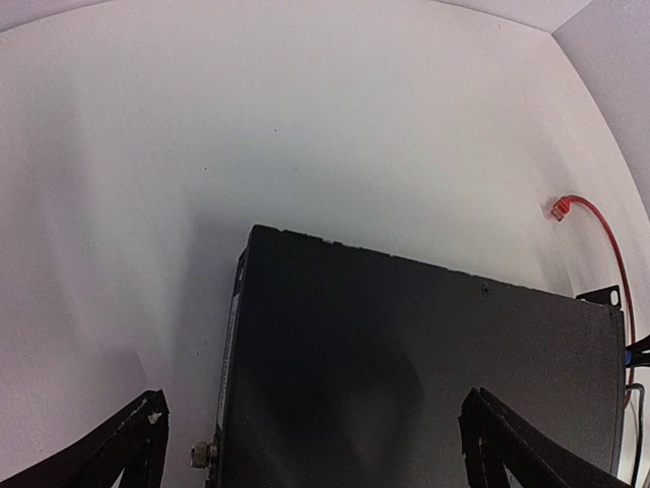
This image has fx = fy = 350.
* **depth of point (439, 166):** 8.3 inches
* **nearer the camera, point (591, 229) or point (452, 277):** Point (452, 277)
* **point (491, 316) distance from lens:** 5.3 inches
